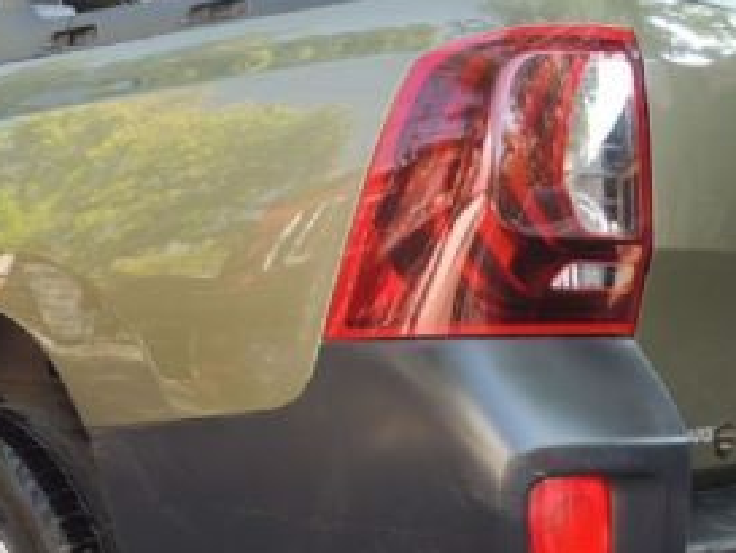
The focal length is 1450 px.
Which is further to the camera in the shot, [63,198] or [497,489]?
[63,198]

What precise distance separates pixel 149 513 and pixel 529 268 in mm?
686

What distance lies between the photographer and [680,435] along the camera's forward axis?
6.49 feet

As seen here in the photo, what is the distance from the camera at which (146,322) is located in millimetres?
2172

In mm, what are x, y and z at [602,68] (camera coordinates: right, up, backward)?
(318, 284, -2053)

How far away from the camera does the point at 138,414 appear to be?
7.15 feet

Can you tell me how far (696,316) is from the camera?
217 centimetres

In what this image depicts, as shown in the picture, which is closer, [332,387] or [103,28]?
[332,387]

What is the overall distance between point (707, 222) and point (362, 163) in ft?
1.72

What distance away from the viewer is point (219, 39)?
2.27 metres

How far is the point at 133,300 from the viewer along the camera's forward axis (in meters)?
2.19

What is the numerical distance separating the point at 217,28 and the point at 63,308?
507 millimetres

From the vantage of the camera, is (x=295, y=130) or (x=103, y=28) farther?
(x=103, y=28)

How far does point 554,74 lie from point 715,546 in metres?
0.68

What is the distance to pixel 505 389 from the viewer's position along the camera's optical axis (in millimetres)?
1921

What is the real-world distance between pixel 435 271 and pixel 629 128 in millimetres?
354

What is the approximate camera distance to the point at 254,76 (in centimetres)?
218

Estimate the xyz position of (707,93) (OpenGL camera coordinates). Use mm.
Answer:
(490, 266, -2198)

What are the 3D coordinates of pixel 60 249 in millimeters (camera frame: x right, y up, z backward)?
(-491, 44, -2287)

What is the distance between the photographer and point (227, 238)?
2.10 metres

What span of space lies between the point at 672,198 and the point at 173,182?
73 cm
